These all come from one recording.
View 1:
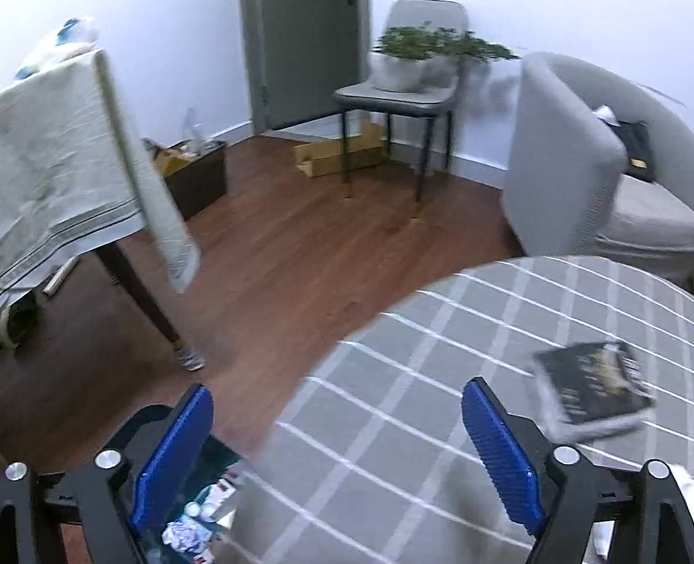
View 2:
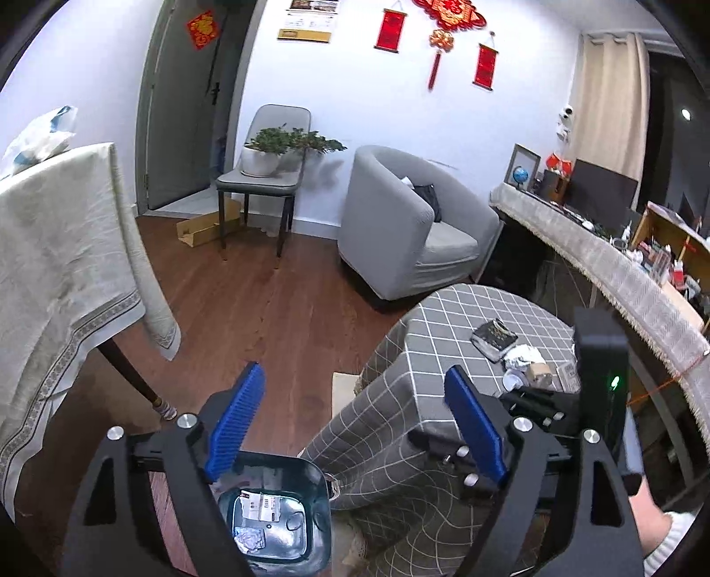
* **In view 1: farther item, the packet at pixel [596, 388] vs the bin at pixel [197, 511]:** the bin
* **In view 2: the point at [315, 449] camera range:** 0.452 m
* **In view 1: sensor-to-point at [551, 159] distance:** 0.781 m
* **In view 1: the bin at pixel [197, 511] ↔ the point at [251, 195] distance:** 1.281 m
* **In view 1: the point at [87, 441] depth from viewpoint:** 0.632 m
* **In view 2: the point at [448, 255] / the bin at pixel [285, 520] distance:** 1.164 m
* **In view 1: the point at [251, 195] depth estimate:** 1.515 m
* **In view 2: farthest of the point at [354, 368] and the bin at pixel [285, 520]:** the point at [354, 368]
